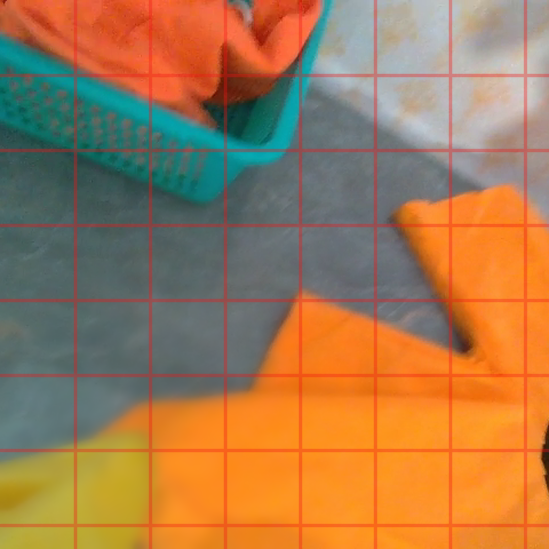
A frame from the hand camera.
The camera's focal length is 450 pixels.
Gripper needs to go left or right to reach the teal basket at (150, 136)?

left

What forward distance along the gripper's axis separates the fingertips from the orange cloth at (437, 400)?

around 8.5 inches

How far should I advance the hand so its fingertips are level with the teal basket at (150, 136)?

around 9.8 inches

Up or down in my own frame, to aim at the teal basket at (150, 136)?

up

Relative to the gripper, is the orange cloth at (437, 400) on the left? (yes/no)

no

